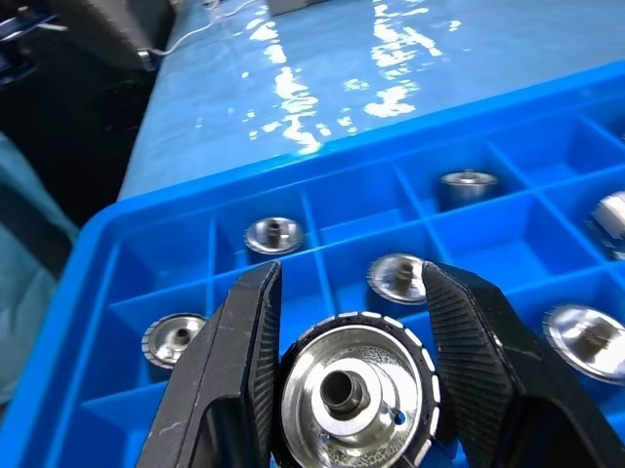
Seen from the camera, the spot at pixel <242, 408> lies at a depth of 6.1cm.
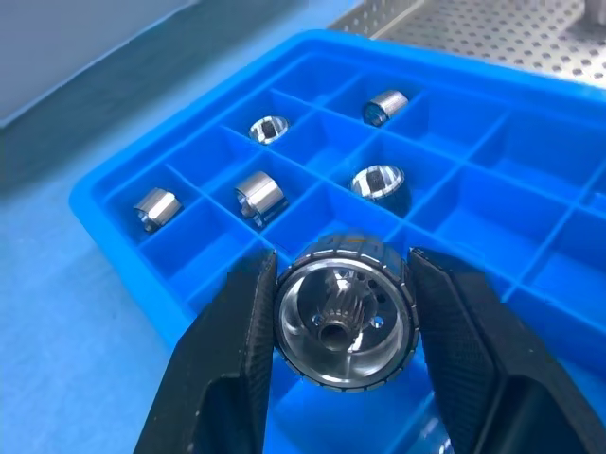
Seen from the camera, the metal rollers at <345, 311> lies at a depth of 9.2cm.
